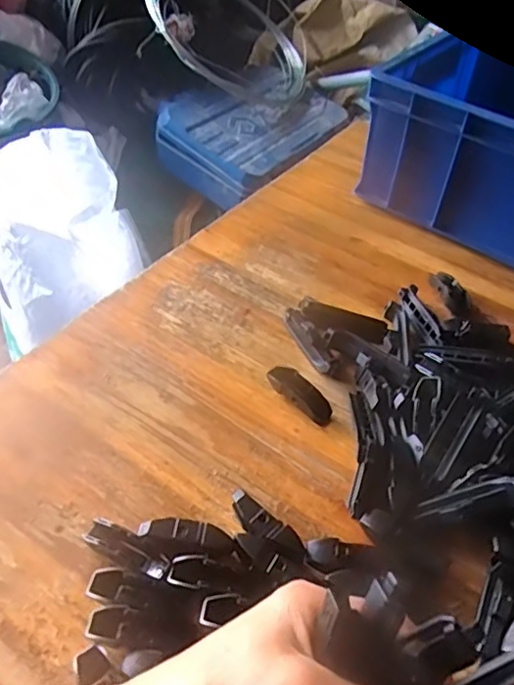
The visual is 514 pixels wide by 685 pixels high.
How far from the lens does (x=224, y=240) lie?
53.4cm

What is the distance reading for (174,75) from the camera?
1.321m

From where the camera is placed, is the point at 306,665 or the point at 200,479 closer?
the point at 306,665

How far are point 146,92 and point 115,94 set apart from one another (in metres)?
0.072

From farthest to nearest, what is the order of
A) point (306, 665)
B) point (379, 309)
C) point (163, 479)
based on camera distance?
point (379, 309)
point (163, 479)
point (306, 665)

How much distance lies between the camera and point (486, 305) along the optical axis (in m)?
0.497

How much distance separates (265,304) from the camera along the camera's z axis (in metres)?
0.478

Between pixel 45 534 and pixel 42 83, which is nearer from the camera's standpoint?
pixel 45 534

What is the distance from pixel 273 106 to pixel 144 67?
0.312 m

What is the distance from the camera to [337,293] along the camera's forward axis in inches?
19.43

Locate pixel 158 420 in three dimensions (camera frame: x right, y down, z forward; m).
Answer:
(-0.067, 0.053, 0.392)

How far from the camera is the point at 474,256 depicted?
0.541 meters

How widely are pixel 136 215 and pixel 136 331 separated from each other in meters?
1.072

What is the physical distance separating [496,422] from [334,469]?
10.4cm

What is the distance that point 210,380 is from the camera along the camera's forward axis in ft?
1.370

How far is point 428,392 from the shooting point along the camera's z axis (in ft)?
1.249

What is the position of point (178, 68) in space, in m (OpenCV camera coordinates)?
(-0.177, -0.619, 1.308)

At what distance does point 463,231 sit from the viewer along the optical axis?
0.545 m

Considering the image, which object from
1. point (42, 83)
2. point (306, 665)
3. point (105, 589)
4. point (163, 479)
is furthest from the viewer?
point (42, 83)

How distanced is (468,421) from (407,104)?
293 mm

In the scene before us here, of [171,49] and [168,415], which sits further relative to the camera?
[171,49]

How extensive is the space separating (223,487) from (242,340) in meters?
0.130

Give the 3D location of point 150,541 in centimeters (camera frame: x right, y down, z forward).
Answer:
(-5.9, 10.9, 31.8)
